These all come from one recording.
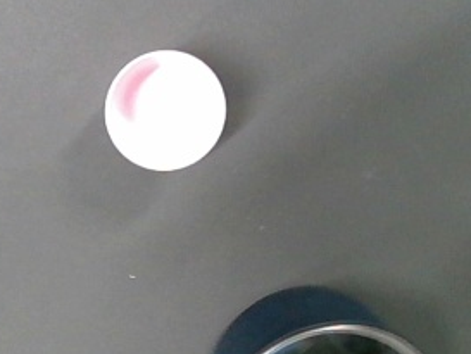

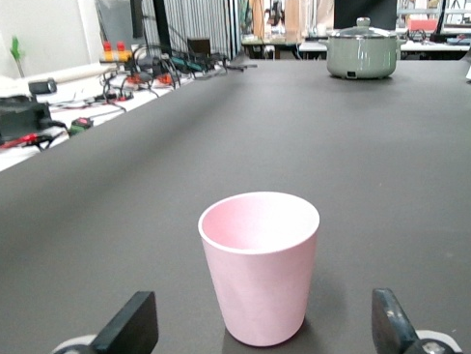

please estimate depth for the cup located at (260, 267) Depth: 209 mm.
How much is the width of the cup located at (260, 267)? It measures about 64 mm.
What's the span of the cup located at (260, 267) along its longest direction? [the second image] Maybe 102 mm.
